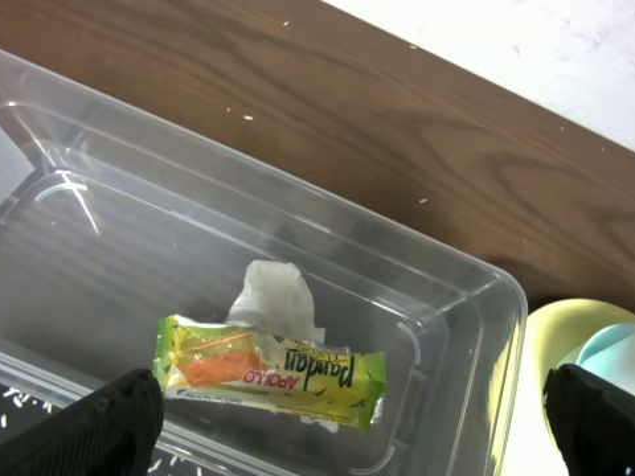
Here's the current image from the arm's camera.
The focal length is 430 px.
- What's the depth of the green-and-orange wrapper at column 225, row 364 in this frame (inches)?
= 9.5
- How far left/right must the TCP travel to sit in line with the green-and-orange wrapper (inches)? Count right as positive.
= -2.8
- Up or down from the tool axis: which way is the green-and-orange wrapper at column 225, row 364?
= down
